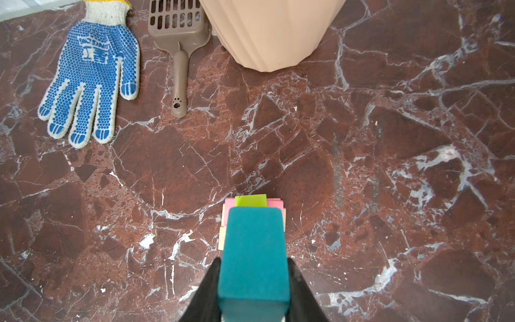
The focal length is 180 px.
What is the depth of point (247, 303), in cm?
7.3
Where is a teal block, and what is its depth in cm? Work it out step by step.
Pixel: (253, 281)
Opposite edges: (221, 264), (287, 264)
Apparent size = 287 − 221 = 66 px
Real size ≈ 2.9 cm
Distance from the camera = focal length × real size ÷ apparent size = 180 × 2.9 ÷ 66 = 7.9 cm
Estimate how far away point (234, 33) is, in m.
0.182
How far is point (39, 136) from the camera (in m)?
0.269
